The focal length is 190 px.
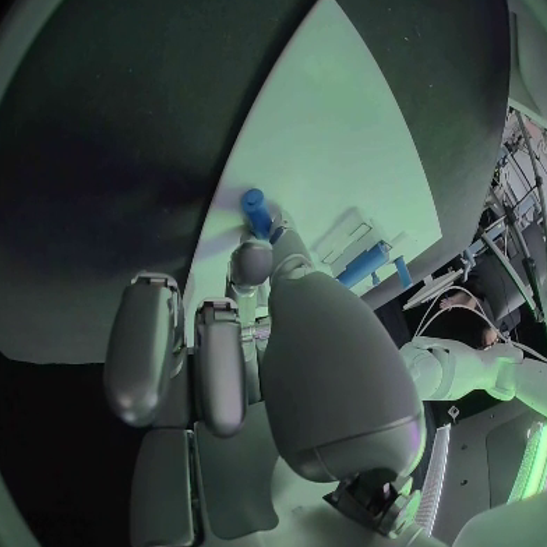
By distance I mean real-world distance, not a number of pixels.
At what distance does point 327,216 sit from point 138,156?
5.38 inches

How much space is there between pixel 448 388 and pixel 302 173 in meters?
0.439

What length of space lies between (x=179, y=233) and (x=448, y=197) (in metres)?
0.317

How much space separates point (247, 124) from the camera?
0.080m

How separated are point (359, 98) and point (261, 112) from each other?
54 millimetres

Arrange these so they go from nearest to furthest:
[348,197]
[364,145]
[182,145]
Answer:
[182,145], [364,145], [348,197]

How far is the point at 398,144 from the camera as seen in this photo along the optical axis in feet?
0.354

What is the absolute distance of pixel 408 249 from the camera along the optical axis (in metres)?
0.255

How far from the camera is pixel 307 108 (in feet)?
0.263

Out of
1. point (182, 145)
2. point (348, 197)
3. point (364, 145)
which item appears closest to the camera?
point (182, 145)

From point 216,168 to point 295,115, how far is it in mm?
47

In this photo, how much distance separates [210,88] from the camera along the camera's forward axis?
6.5 centimetres

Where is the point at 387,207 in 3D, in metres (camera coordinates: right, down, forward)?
(0.113, -0.055, 0.163)

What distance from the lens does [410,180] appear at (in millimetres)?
141

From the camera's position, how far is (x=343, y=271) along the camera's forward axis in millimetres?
205

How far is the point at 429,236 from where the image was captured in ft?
0.839

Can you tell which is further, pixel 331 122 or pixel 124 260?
pixel 124 260

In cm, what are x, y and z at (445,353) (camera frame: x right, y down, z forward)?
(36.2, 13.2, 27.5)

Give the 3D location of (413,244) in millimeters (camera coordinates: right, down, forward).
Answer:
(231, -42, 256)

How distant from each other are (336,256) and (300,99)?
13.3cm

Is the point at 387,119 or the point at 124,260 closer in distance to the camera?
the point at 387,119

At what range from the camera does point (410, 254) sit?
0.952ft
